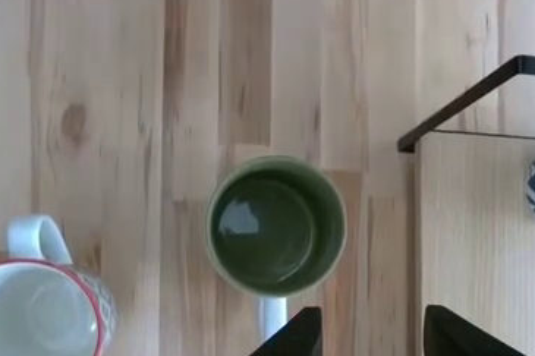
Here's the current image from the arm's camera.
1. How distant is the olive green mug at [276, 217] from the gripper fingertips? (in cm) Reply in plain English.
29.8 cm, roughly.
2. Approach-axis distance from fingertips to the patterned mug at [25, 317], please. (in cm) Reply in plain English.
Approx. 21.2 cm.
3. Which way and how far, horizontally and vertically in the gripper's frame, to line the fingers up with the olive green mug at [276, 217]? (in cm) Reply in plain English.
The gripper should go 5.8 cm to the left and 6.1 cm down.
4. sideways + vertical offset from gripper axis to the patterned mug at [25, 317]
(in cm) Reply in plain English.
Aligning the claw with the patterned mug at [25, 317] in the tool frame takes 23.8 cm to the left and 11.6 cm down.
